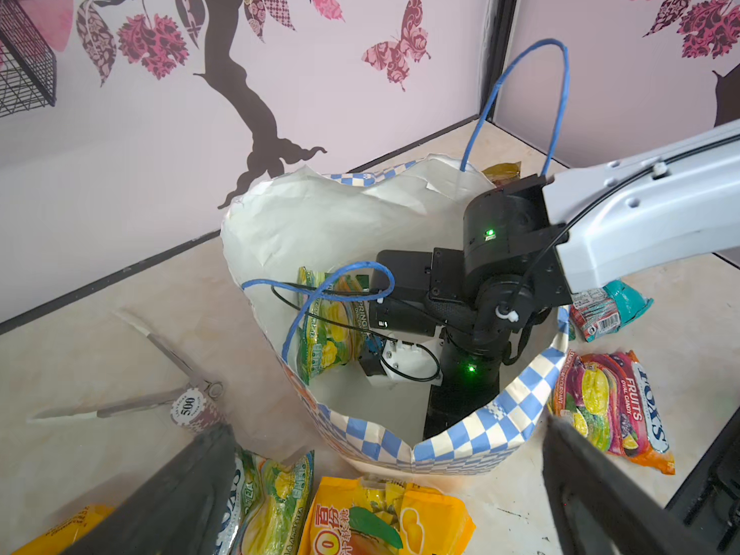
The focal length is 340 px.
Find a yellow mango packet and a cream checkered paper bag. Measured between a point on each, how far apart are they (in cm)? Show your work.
Yellow mango packet: at (374, 522), depth ≈ 31.3 cm
Cream checkered paper bag: at (316, 223), depth ≈ 41.2 cm
Gap across the image ≈ 27.8 cm
Depth gap = 41.2 − 31.3 = 9.9 cm
Total distance = √(gap across the image² + depth gap²) = √(27.8² + 9.9²) = 29.5 cm
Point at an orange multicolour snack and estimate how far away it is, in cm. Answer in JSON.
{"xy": [601, 397], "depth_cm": 40.8}
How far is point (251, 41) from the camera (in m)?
0.560
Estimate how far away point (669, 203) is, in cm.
18.2
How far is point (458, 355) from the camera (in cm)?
30.9
